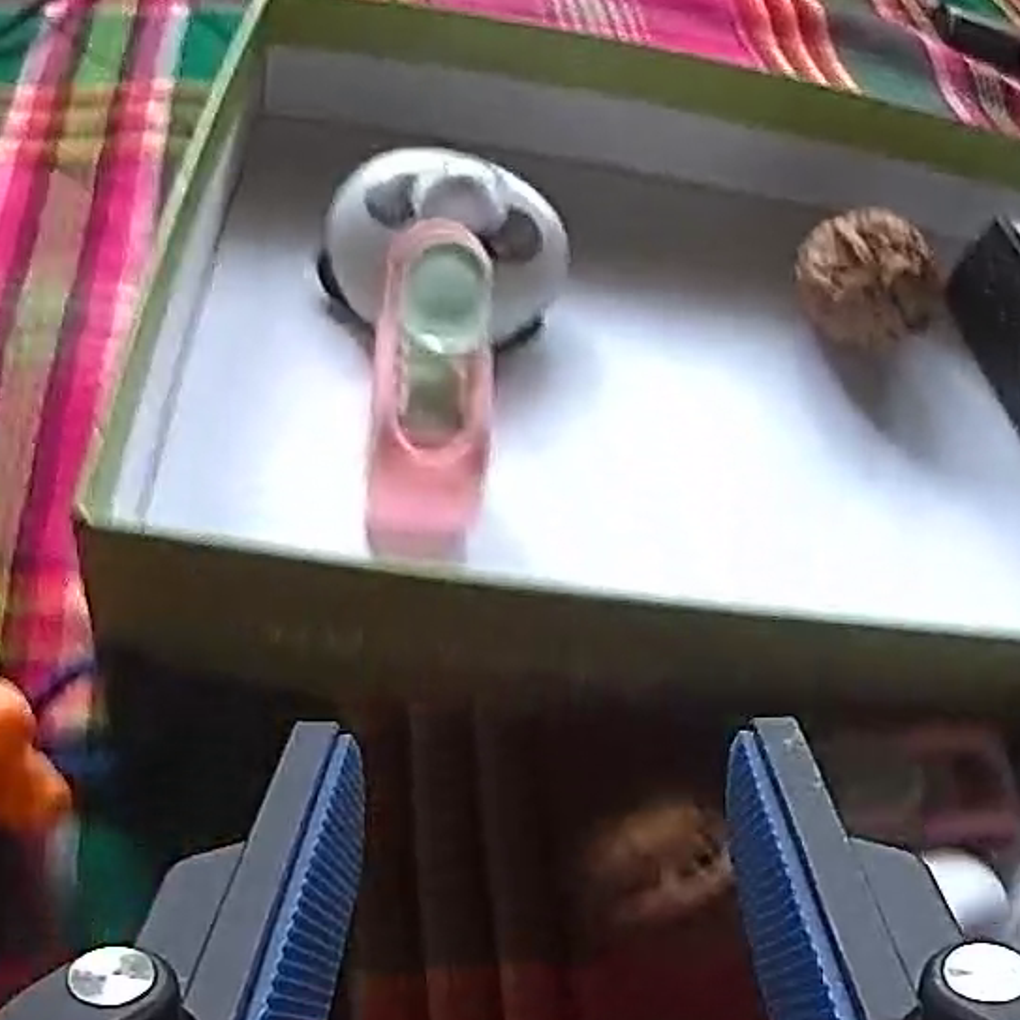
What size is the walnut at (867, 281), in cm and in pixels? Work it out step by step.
True size ~ 2.9 cm
Opposite edges: (836, 217), (897, 340)
Apparent size = sqrt((897 - 836)**2 + (340 - 217)**2) = 137 px
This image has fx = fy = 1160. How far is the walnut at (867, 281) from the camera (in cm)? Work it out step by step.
Distance = focal length * true size / apparent size = 1160 * 2.9 / 137 = 24.6 cm
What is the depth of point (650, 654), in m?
0.156
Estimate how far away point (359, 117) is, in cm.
25.3
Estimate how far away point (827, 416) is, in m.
0.228
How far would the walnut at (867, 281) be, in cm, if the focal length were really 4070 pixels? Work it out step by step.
Distance = focal length * true size / apparent size = 4070 * 2.9 / 137 = 86.2 cm
